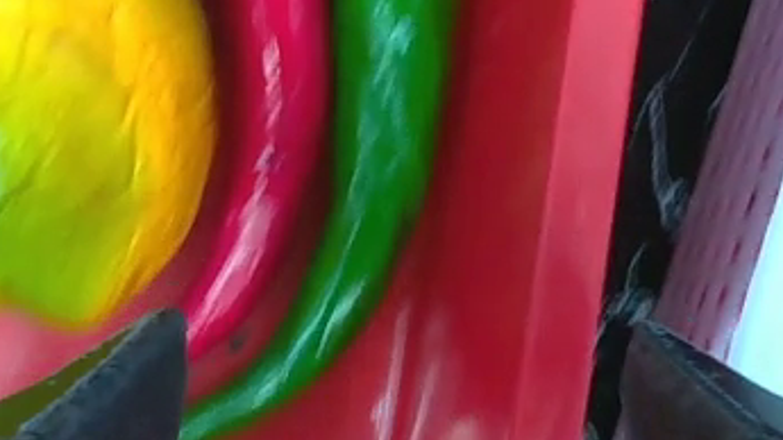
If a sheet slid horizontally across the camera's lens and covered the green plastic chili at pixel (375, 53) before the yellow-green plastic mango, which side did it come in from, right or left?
Right.
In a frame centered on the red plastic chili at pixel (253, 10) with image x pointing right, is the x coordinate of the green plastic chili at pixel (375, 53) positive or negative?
Positive.
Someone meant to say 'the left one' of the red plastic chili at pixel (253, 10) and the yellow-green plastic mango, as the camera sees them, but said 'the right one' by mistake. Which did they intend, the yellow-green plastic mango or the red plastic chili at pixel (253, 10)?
The yellow-green plastic mango.
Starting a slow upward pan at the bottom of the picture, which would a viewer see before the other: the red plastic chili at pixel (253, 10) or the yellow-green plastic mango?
The yellow-green plastic mango.
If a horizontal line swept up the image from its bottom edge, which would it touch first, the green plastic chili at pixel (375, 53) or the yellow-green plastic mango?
The yellow-green plastic mango.
